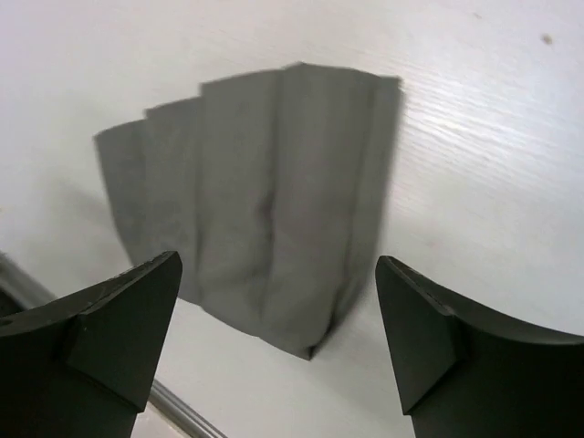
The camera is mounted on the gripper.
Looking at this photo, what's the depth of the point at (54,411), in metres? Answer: ~0.074 m
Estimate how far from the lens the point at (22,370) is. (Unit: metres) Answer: ~0.063 m
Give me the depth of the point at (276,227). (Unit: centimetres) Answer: ~34.2 cm
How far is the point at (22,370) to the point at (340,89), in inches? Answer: ~12.5 in
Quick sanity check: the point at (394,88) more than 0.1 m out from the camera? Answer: yes
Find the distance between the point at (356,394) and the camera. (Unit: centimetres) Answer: ~34.4 cm
